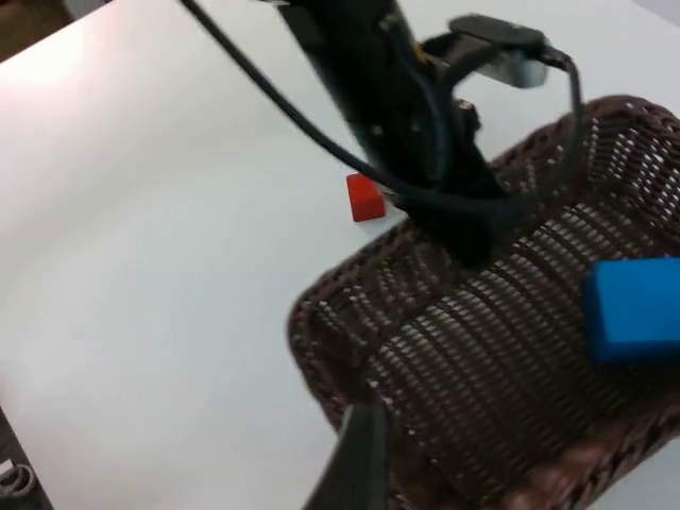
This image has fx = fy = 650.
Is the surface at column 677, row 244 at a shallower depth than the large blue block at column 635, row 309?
No.
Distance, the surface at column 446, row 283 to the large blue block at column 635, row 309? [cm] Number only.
12.6
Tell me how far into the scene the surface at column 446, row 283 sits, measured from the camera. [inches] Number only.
18.8
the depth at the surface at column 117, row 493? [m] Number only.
0.463
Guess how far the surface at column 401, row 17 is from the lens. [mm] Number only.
304
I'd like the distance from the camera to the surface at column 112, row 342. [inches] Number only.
20.7
